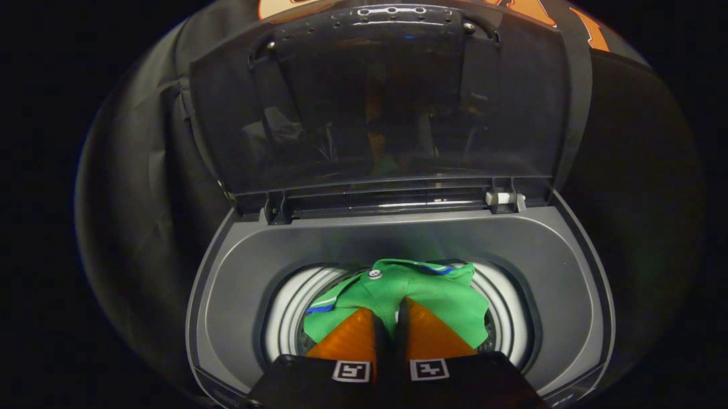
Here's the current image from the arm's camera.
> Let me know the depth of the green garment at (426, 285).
139 mm.
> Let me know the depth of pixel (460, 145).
167 mm.
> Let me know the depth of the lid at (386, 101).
147 mm.
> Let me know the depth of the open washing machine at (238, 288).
178 mm.
